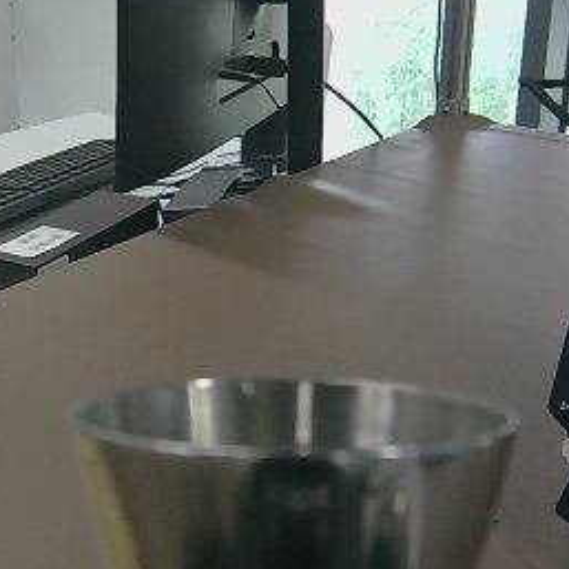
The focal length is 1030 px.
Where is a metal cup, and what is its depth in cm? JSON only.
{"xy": [291, 525], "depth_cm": 16.2}
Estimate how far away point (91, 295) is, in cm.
82.1
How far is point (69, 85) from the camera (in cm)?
252.5
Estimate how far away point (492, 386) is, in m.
0.680
